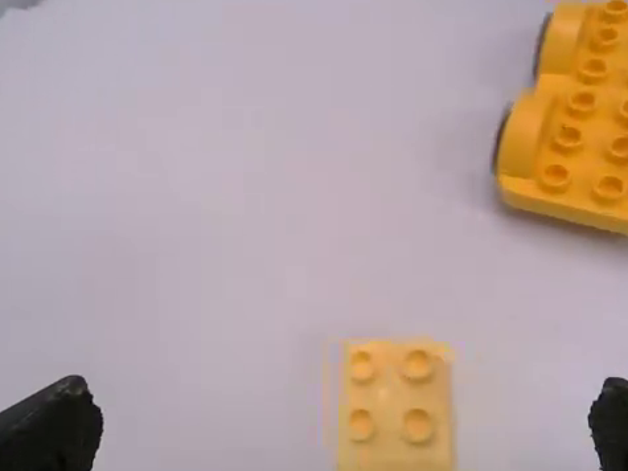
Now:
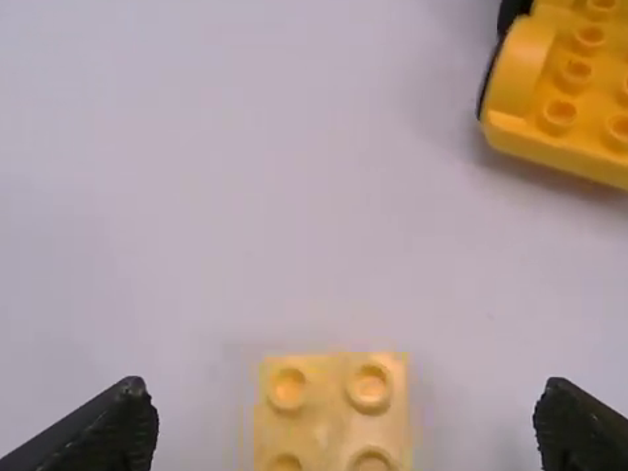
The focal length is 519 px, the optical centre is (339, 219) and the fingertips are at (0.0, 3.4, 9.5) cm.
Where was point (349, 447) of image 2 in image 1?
[402, 406]
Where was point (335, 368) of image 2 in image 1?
[392, 352]
